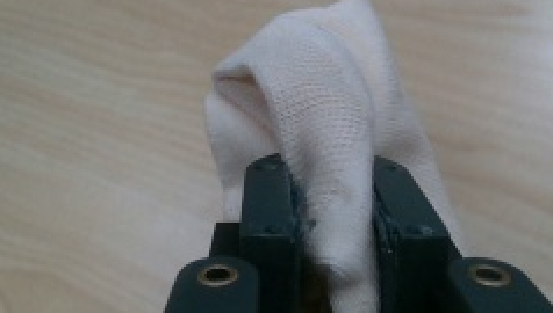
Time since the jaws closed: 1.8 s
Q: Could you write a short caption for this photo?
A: A gripper pinches a piece of soft fabric above a wood-grain surface.
Q: Depth reading at the cloth at [338, 124]? Answer in a sentence.
A: Measured from the camera, the cloth at [338, 124] is 95 mm away.
Q: how far is the cloth at [338, 124] from the point at [249, 15] in real life
Answer in a sentence.
A: The vector from the point at [249, 15] to the cloth at [338, 124] has a length of 189 mm.
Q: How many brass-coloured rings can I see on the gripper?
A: There are two brass-coloured rings, one on each side.
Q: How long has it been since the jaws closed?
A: It has been 1.8 s since the jaws closed.
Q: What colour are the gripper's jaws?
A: The gripper's jaws are black.
